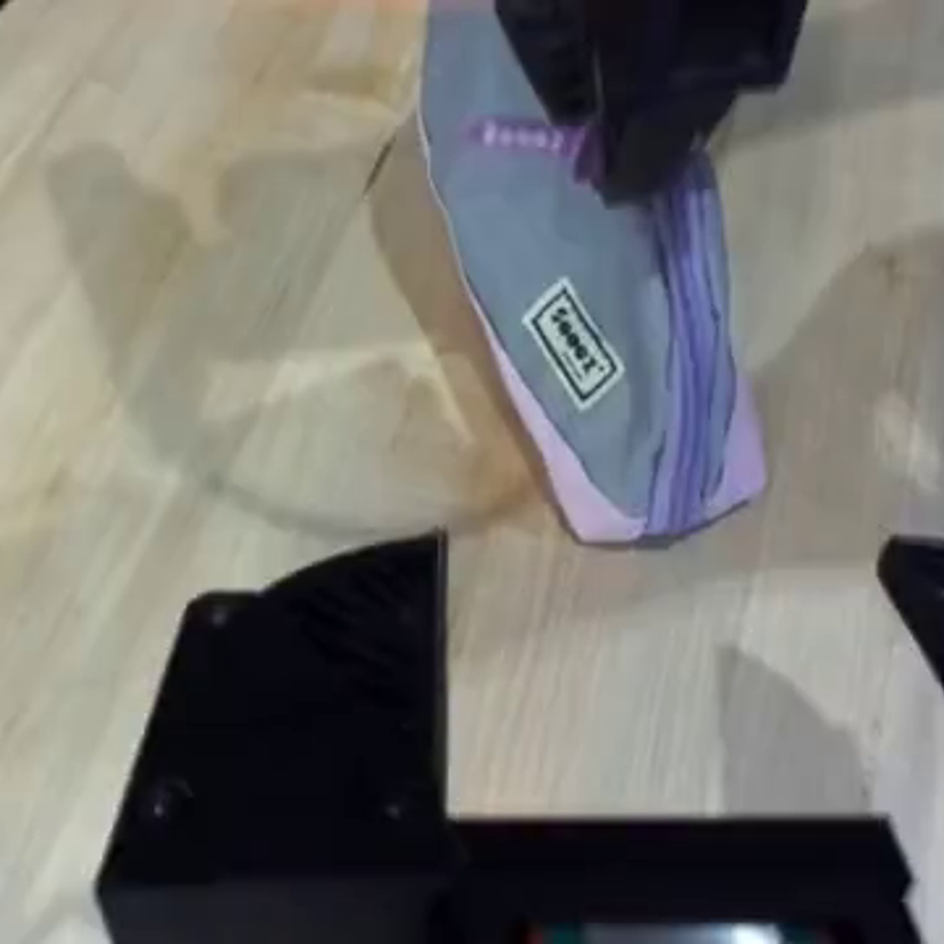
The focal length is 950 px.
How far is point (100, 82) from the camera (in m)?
0.408
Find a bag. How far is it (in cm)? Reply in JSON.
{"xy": [596, 279], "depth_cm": 28.1}
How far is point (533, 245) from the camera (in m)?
0.299
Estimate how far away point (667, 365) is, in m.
0.271
